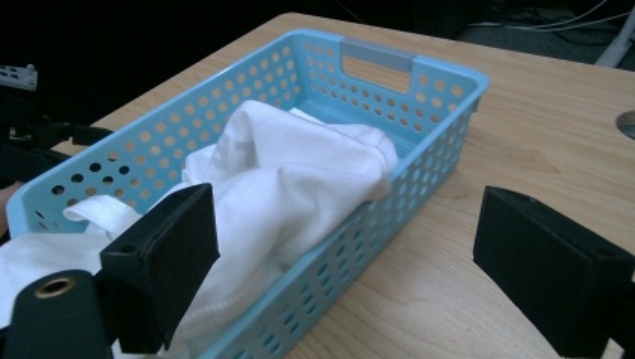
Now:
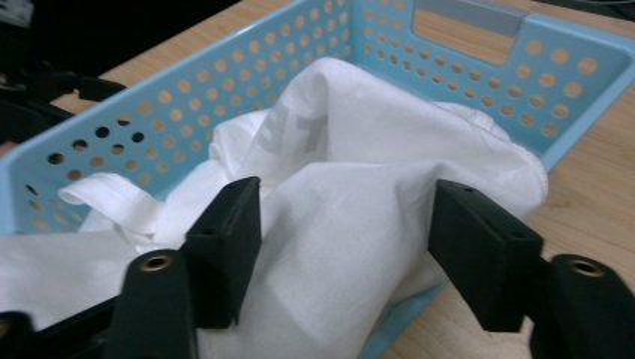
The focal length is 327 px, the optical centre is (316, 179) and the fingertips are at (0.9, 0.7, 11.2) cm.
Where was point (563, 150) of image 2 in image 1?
[423, 147]
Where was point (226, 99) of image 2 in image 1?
[197, 135]
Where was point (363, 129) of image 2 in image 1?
[275, 144]
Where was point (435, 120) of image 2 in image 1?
[317, 134]
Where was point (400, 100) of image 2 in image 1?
[295, 123]
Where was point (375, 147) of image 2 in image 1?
[285, 155]
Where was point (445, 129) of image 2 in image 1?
[325, 139]
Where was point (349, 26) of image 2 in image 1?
[296, 70]
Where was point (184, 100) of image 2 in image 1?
[161, 139]
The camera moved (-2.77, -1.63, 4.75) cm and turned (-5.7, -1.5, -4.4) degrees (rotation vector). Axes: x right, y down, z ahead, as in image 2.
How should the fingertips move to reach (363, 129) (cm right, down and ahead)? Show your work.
Same point in image 1: (275, 144)
Lens distortion: small
Corrected for the turn = (275, 144) rotated by (5.7, 1.5, 4.4) degrees = (287, 108)
Disparity in x = 287 − 363 = -76 px
Pixels from centre = 287 − 316 = -29 px
Depth = (focal length × move right − pixels from centre × move ahead) / disparity = (327 × (-2.77) − (-29) × 4.75) / (-76) = (-905.79 − (-137.75)) / (-76) = -768.04 / (-76) = 10.1 cm
Right of the camera = (x − centre x) × depth / focal length = (363 − 316) × 10.1 / 327 = 1.5 cm
Down from the camera = (y − centre y) × depth / focal length = (129 − 179) × 10.1 / 327 = -1.5 cm
From the fingertips = (right, down, depth) − fingertips = (1.5, -1.5, 10.1) − (0.9, 0.7, 11.2) = (0.6, -2.2, -1.1) cm
Between the fingers? no
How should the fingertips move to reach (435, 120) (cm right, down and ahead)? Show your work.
Same point in image 1: (317, 134)
Lens distortion: small
Corrected for the turn = (317, 134) rotated by (5.7, 1.5, 4.4) degrees = (330, 101)
Disparity in x = 330 − 435 = -105 px
Pixels from centre = 330 − 316 = 14 px
Depth = (focal length × move right − pixels from centre × move ahead) / disparity = (327 × (-2.77) − 14 × 4.75) / (-105) = (-905.79 − 66.5) / (-105) = -972.29 / (-105) = 9.3 cm
Right of the camera = (x − centre x) × depth / focal length = (435 − 316) × 9.3 / 327 = 3.4 cm
Down from the camera = (y − centre y) × depth / focal length = (120 − 179) × 9.3 / 327 = -1.7 cm
From the fingertips = (right, down, depth) − fingertips = (3.4, -1.7, 9.3) − (0.9, 0.7, 11.2) = (2.5, -2.4, -1.9) cm
Between the fingers? no
